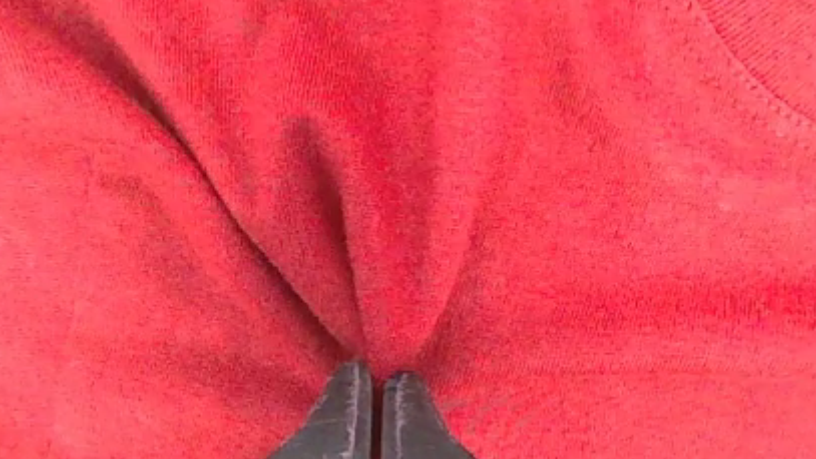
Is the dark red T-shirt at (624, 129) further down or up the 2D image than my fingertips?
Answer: up
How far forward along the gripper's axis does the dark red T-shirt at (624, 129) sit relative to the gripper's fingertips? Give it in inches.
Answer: 0.9 inches
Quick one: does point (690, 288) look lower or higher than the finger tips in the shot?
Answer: higher
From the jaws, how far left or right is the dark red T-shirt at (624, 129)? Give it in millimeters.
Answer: right 40 millimeters
